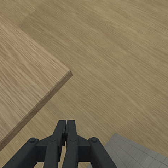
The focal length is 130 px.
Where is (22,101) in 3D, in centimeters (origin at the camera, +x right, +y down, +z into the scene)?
(-10.1, 2.9, 20.2)

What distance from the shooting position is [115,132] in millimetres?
781

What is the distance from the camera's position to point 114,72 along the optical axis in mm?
889

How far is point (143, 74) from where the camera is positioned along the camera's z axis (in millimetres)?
876

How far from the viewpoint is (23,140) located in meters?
0.790

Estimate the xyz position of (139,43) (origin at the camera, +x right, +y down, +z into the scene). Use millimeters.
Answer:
(396, -293, 943)

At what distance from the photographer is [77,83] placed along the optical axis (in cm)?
87.9

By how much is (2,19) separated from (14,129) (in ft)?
0.733

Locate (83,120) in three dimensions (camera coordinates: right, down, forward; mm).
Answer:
(-3, 235, 808)

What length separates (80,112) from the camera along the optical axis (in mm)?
824

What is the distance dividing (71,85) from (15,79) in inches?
26.18

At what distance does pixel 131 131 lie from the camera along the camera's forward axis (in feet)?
2.561

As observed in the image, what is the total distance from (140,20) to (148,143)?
2.829 ft

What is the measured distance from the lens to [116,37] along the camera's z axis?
3.172 ft

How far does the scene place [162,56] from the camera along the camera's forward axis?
90.6 cm
